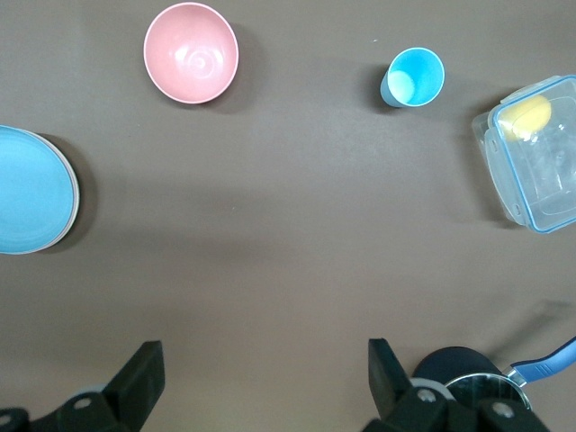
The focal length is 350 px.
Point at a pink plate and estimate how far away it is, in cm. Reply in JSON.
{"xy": [191, 45], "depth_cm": 51.9}
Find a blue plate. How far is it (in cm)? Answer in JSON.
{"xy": [39, 184], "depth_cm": 55.3}
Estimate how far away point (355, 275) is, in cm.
59.4
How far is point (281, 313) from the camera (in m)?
0.607
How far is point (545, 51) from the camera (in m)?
0.533
